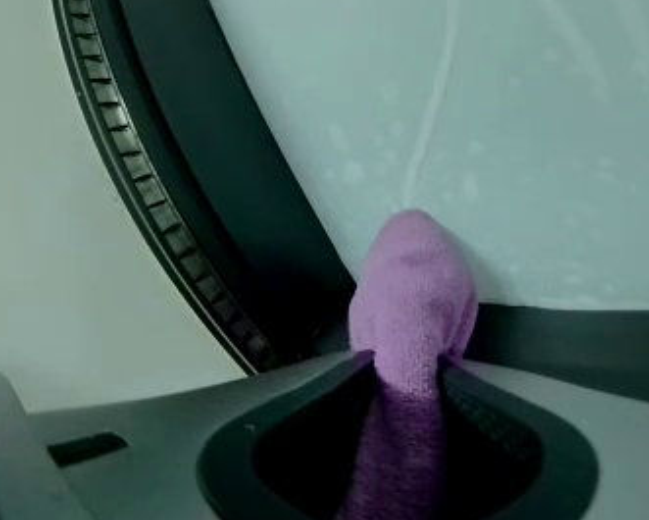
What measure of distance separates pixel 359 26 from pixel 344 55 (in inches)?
0.61

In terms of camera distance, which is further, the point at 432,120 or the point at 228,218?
the point at 228,218

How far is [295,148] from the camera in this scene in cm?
17.3

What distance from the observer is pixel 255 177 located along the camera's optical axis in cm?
18.5

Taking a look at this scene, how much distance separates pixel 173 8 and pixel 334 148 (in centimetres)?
14.2

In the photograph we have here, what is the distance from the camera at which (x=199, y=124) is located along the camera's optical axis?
6.61 inches

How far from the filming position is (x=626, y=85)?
4.1 cm

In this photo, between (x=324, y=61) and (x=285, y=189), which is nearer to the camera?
(x=324, y=61)

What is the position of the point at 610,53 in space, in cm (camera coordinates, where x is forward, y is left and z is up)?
(3.9, -6.9, 5.1)

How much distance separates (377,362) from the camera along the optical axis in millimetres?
102

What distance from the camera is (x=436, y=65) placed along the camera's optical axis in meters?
0.08

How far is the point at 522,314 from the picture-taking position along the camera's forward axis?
0.391 ft

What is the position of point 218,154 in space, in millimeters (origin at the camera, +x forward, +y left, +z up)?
(175, 66, 61)

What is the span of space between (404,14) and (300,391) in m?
0.12

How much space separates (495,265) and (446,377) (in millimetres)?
58

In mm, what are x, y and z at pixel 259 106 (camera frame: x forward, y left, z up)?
(176, 45, 94)

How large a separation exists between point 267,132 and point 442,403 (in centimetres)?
17.4

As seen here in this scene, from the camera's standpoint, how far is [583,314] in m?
0.10

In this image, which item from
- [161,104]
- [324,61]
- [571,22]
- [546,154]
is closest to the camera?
[571,22]

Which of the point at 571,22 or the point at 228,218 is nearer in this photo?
the point at 571,22

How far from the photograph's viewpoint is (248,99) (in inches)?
6.90

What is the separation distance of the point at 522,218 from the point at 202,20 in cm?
21.7

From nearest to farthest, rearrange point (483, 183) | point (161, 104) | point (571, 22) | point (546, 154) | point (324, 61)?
point (571, 22) → point (546, 154) → point (483, 183) → point (324, 61) → point (161, 104)
